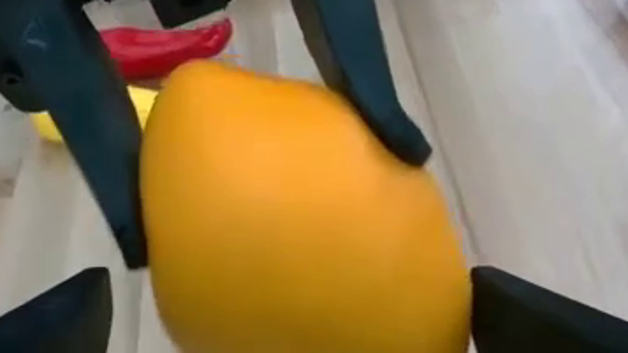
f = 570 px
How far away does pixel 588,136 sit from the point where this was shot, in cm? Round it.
38
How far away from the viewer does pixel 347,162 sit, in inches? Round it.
3
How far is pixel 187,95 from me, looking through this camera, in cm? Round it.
9
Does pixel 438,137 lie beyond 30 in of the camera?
nope
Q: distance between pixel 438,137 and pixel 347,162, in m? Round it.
0.31
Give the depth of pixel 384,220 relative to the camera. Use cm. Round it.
9
